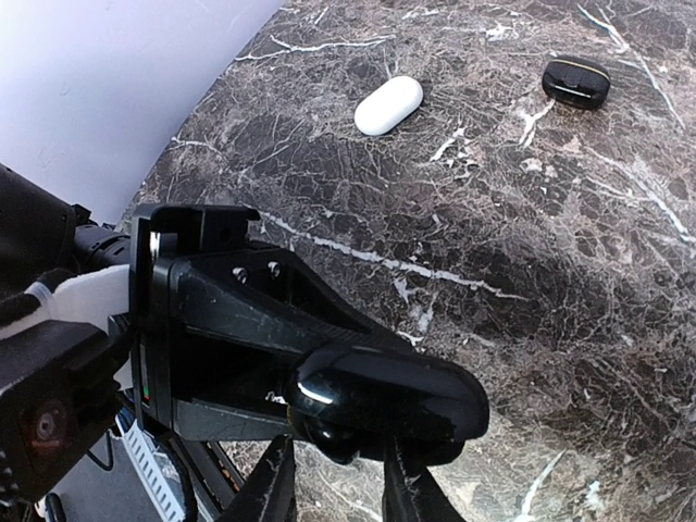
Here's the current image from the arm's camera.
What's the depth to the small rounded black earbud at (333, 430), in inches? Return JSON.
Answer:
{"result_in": 3.6}
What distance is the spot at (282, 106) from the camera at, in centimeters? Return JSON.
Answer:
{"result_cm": 40.2}
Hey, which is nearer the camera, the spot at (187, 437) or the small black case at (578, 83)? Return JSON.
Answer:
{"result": "spot at (187, 437)"}
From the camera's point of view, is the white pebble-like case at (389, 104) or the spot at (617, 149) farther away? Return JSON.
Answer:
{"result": "white pebble-like case at (389, 104)"}
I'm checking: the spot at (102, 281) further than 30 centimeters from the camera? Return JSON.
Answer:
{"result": false}
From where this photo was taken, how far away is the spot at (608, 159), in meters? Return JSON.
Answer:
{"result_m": 0.207}
